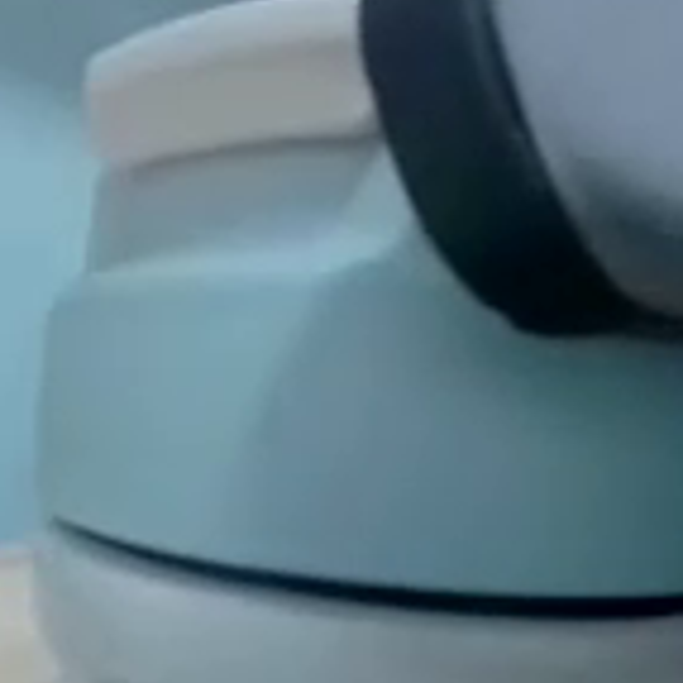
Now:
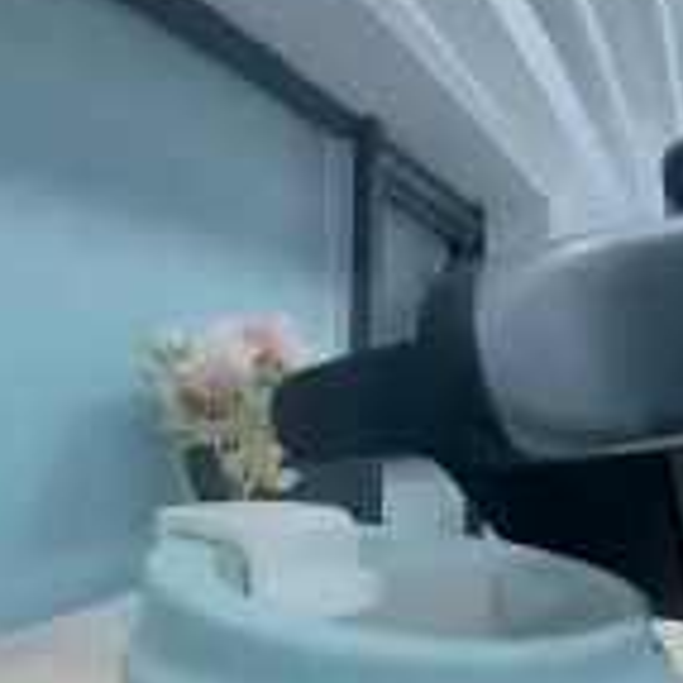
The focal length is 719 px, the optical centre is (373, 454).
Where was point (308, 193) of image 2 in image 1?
hidden
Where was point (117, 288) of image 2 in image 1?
hidden
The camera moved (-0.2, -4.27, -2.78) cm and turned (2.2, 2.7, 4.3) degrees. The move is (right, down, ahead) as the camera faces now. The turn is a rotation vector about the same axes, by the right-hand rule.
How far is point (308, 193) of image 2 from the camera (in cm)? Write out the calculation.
Match in image 1: hidden, so can't triangulate
Depth by eye ≈ 180.3 cm
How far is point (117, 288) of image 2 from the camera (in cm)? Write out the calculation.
Match in image 1: hidden, so can't triangulate
Depth by eye ≈ 124.8 cm
